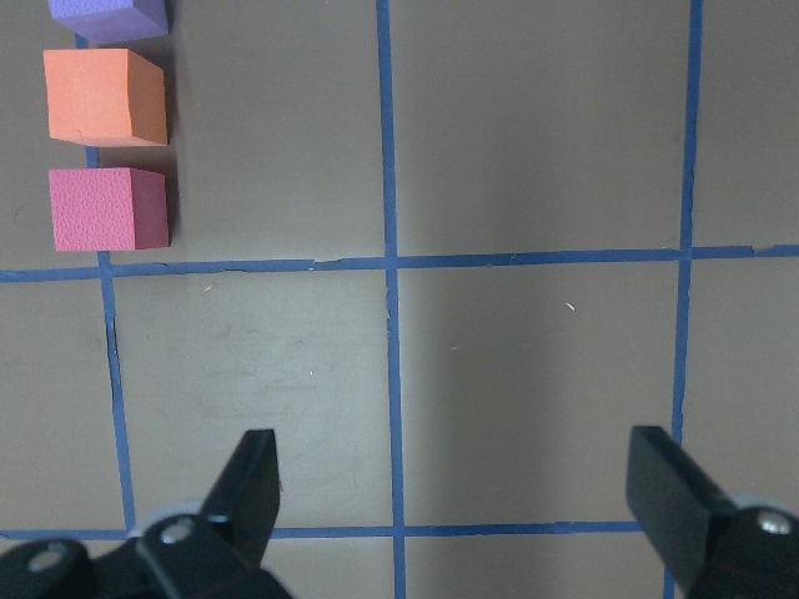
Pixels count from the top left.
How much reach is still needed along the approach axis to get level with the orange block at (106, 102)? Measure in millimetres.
277 mm
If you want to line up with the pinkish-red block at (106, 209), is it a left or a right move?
Left
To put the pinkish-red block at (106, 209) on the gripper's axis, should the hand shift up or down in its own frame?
Up
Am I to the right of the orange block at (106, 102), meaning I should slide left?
Yep
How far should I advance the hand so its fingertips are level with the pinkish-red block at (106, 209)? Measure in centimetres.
27.2 cm
